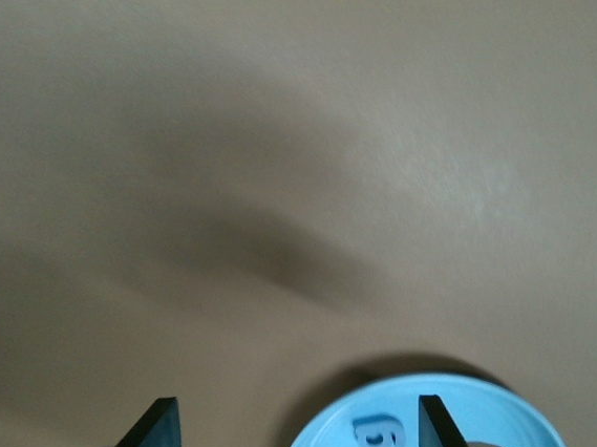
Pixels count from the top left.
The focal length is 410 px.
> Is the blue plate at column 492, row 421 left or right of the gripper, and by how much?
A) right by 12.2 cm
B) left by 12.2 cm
A) right by 12.2 cm
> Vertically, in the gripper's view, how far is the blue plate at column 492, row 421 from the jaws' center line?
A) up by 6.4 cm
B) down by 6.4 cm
B) down by 6.4 cm
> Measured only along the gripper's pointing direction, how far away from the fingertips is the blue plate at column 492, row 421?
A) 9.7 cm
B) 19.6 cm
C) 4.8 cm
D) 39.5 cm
A) 9.7 cm
